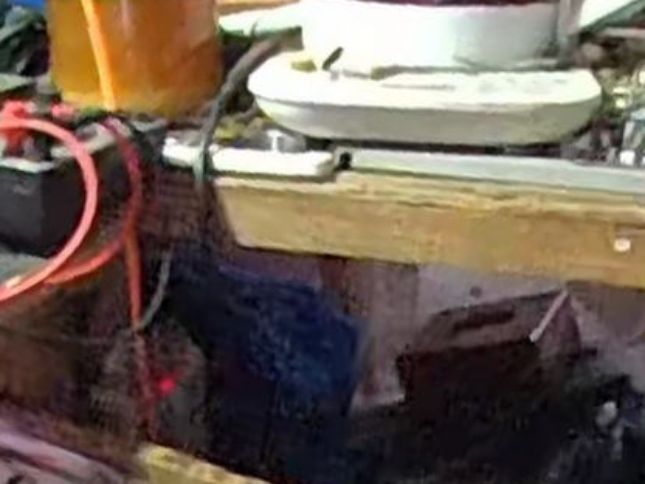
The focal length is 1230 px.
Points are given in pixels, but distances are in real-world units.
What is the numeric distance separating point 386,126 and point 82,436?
0.650 feet

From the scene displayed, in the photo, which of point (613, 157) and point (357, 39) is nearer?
point (613, 157)

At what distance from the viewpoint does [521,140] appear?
574 millimetres

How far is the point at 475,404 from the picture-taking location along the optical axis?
0.974m

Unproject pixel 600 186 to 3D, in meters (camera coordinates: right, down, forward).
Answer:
(0.122, -0.024, 0.553)

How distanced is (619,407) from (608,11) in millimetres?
384

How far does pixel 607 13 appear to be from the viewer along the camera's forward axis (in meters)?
0.673

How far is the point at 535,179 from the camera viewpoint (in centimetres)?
56.4

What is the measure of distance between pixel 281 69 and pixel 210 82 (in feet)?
0.202

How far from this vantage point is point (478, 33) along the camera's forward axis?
24.94 inches

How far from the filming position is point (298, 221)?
58.0 cm

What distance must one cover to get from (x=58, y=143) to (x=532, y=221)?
0.206 metres

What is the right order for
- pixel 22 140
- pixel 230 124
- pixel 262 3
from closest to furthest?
pixel 22 140
pixel 230 124
pixel 262 3

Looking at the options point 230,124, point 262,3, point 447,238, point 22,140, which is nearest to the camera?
point 22,140

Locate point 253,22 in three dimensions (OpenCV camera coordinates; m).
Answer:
(-0.044, -0.141, 0.786)

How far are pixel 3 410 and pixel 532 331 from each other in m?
0.512

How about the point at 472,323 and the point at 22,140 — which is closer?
the point at 22,140

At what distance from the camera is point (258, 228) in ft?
1.917

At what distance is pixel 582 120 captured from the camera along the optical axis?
0.583 metres

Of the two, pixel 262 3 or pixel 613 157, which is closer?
pixel 613 157

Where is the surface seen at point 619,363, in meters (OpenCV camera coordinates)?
(0.226, 0.093, 0.963)

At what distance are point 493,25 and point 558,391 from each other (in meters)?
0.411

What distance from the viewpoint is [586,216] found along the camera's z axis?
542mm
